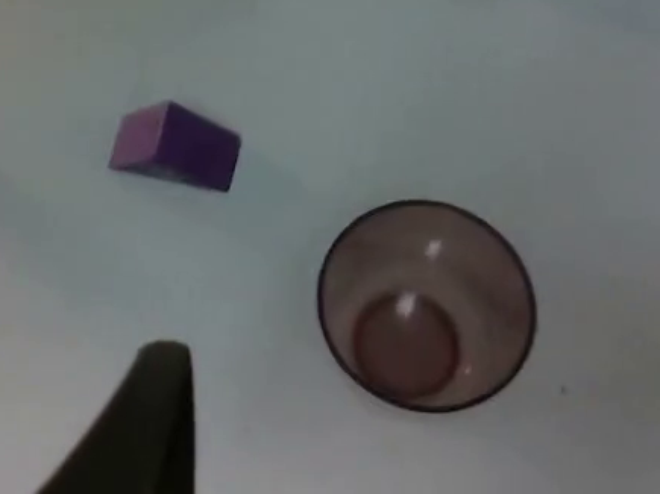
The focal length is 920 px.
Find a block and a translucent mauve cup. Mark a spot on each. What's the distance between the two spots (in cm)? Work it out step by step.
Block: pixel (166, 141), depth: about 40.3 cm
Translucent mauve cup: pixel (425, 296), depth: about 38.9 cm
Gap across the image: about 12.8 cm
Depth gap = 40.3 - 38.9 = 1.4 cm
Straight-line distance = sqrt(gap across the image^2 + depth gap^2) = sqrt(12.8^2 + 1.4^2) = 12.9 cm
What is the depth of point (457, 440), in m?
0.375
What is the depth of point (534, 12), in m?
0.443
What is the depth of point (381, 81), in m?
0.437
